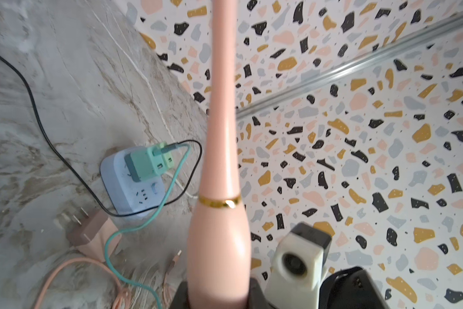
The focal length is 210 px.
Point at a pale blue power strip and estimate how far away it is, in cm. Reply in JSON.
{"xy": [132, 195], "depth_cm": 29.8}
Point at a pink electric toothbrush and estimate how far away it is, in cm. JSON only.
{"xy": [219, 248], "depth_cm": 6.6}
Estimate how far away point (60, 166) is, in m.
0.247
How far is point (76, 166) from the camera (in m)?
0.265
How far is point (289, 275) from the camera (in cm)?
17.5
